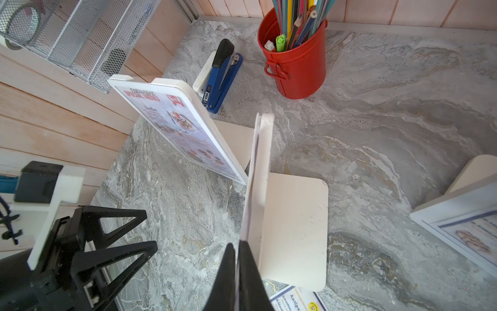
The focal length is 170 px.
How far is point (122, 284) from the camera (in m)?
0.186
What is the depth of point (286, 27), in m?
0.252
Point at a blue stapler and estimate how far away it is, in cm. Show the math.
Location: (226, 63)
Edge pixels: (211, 72), (232, 81)
Span in pixels = sqrt((232 - 211)**2 + (81 - 72)**2) = 23 px
True span ~ 5.5 cm
Depth = focal length * true span / span in pixels = 170 * 5.5 / 23 = 40.7 cm
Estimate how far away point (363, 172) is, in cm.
25.9
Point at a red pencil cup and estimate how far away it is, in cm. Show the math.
Location: (297, 66)
Edge pixels: (263, 52), (325, 55)
Span in pixels = sqrt((325 - 263)**2 + (55 - 52)**2) = 62 px
True span ~ 9.8 cm
Depth = focal length * true span / span in pixels = 170 * 9.8 / 62 = 26.9 cm
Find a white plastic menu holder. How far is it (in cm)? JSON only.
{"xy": [214, 143], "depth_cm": 23.3}
